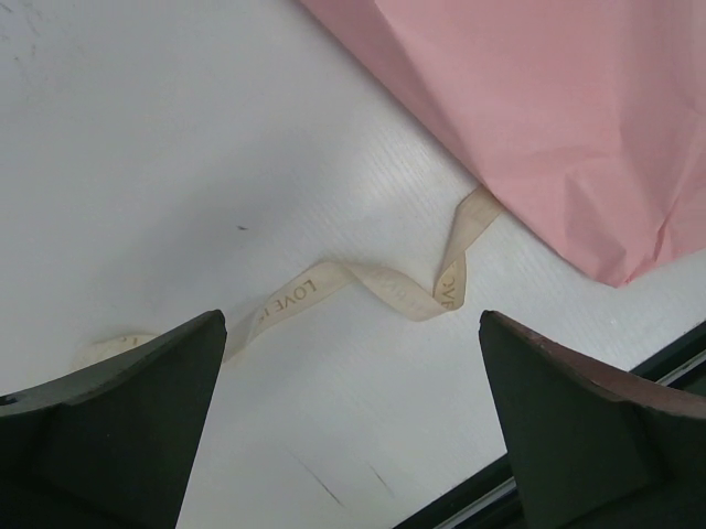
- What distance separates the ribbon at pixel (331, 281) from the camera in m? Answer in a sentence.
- The camera is separated from the ribbon at pixel (331, 281) by 0.314m.
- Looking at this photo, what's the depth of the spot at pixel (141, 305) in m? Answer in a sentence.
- By my estimate, the spot at pixel (141, 305) is 0.313m from the camera.
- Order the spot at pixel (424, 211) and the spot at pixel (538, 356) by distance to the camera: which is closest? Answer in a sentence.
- Weighing the spot at pixel (424, 211) against the spot at pixel (538, 356) for camera distance, the nearer is the spot at pixel (538, 356).
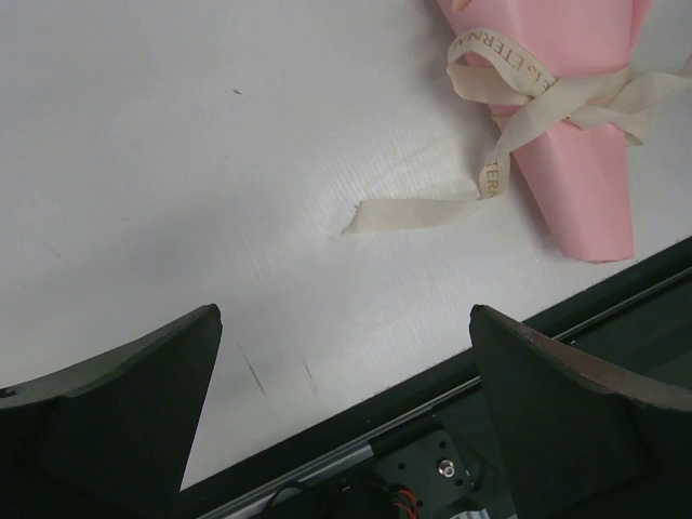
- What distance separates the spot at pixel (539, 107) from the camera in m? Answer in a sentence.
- The camera is separated from the spot at pixel (539, 107) by 0.293m.
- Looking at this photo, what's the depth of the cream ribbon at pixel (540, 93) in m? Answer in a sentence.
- By my estimate, the cream ribbon at pixel (540, 93) is 0.289m from the camera.
